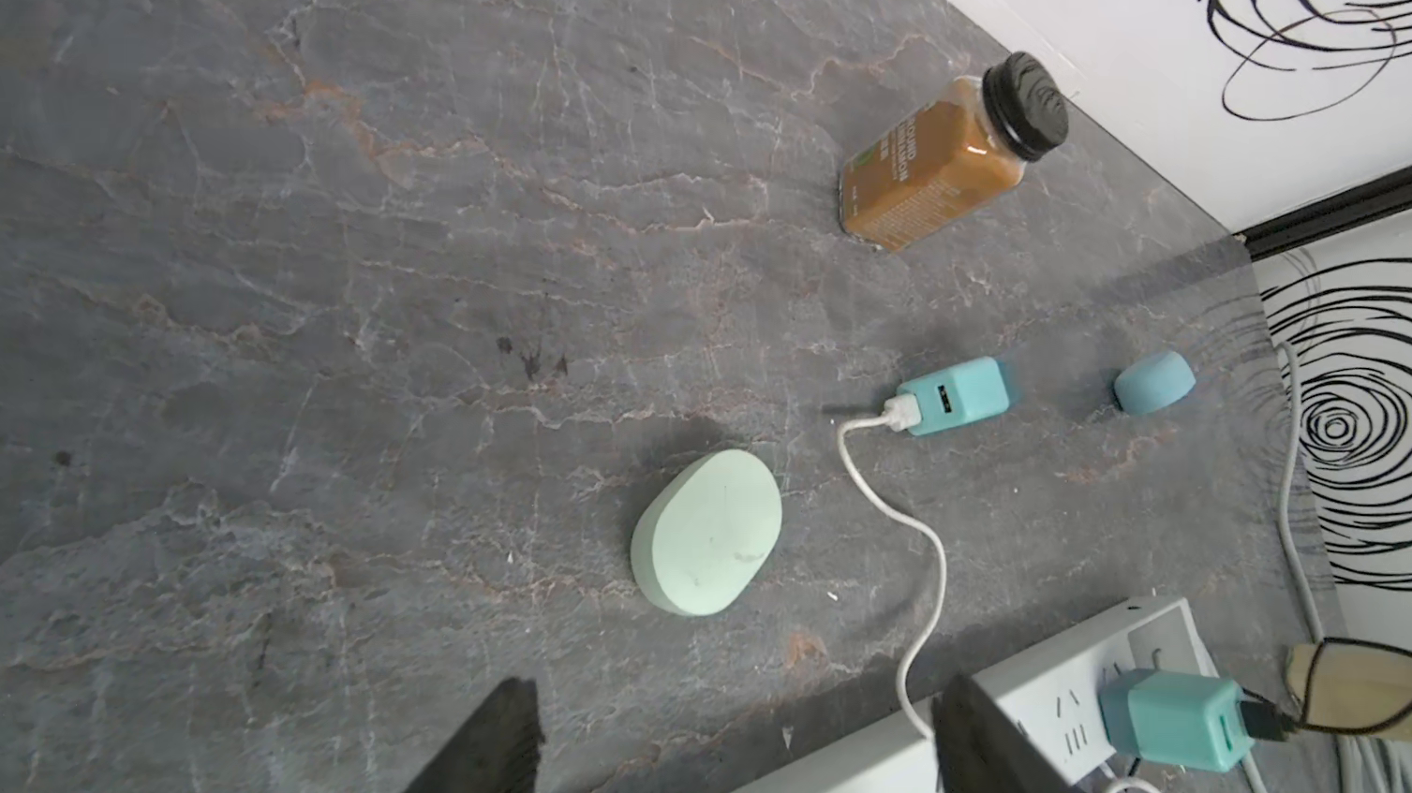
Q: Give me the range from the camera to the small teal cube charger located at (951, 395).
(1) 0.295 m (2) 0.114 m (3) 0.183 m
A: 1
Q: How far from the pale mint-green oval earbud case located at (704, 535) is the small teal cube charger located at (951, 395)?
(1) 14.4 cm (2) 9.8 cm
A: 1
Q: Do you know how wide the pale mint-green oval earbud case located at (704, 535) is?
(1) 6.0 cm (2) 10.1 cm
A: 1
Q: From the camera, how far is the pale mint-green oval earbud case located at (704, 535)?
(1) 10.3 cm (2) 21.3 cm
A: 2
